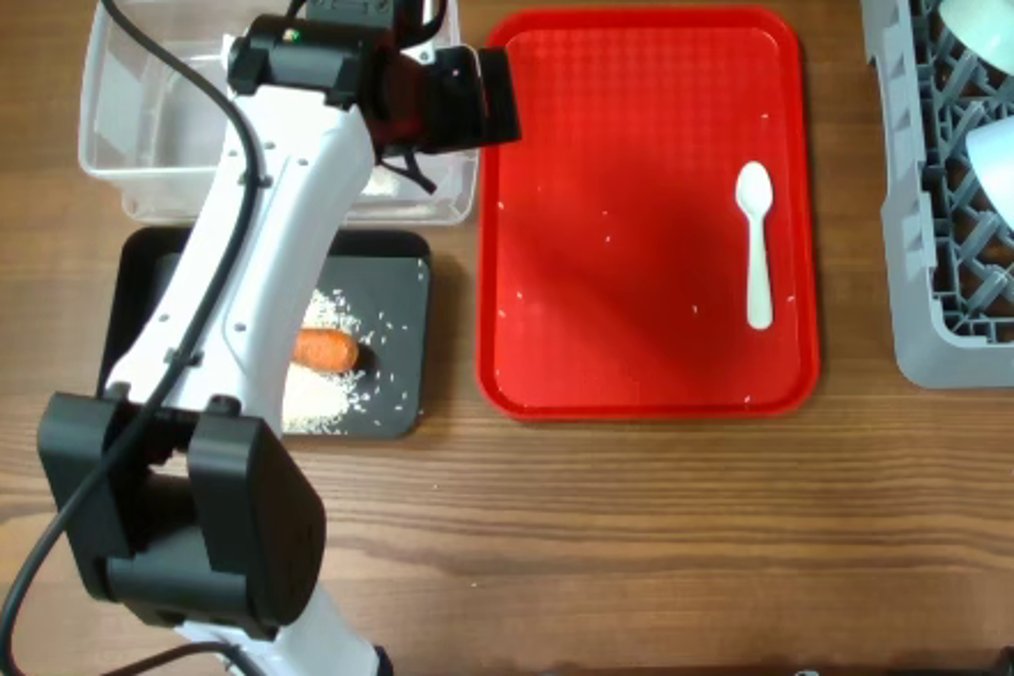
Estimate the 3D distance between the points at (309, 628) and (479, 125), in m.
0.34
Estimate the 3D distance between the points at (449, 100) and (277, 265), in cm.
27.4
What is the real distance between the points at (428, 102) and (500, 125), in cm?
7.7
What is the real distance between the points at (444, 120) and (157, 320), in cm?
30.5
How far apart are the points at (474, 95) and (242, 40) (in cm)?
18.7
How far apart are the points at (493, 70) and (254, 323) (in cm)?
33.9
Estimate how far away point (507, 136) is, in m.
0.74
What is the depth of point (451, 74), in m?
0.71
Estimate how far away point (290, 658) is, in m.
0.56
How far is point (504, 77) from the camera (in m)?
0.73
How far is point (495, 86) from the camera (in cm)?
73.5
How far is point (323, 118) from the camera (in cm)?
51.4
